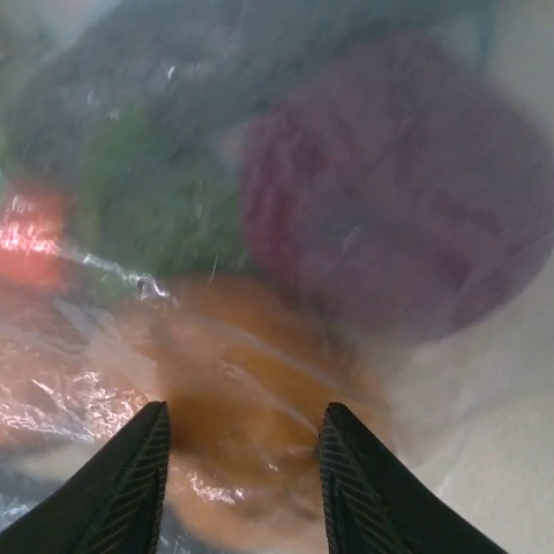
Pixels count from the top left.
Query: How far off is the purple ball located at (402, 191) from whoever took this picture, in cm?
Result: 12.3 cm, roughly.
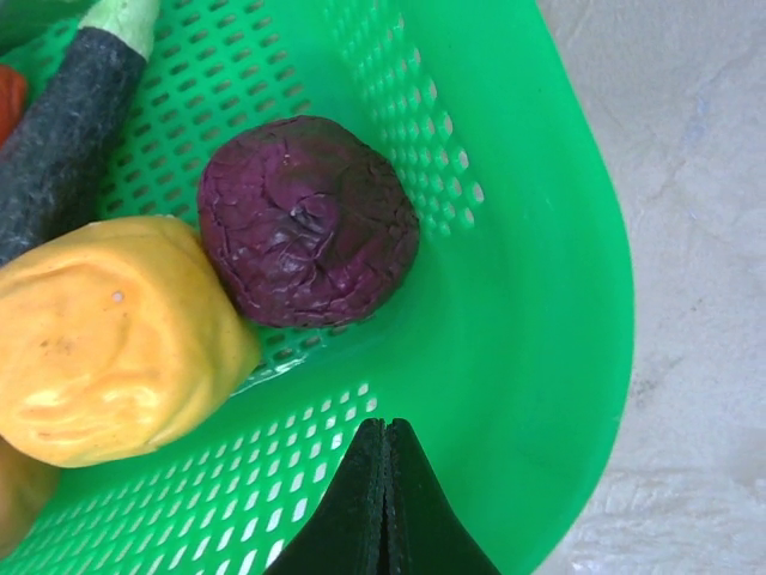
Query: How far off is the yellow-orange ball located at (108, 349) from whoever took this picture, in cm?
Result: 11.6 cm, roughly.
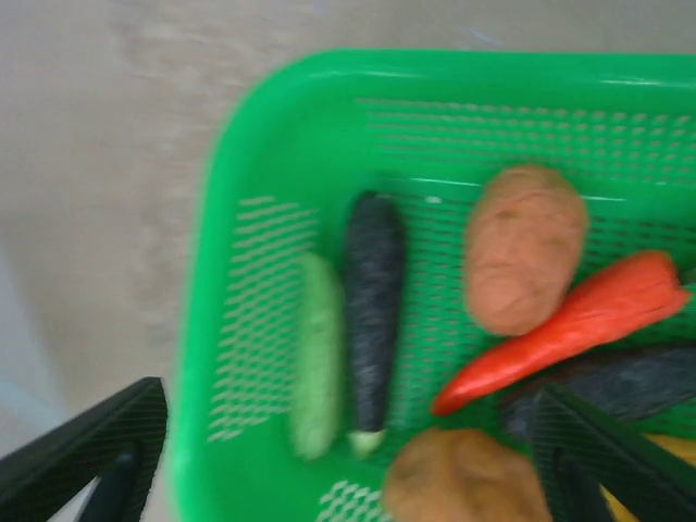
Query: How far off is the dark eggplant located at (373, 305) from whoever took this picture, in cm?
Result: 24.3 cm, roughly.
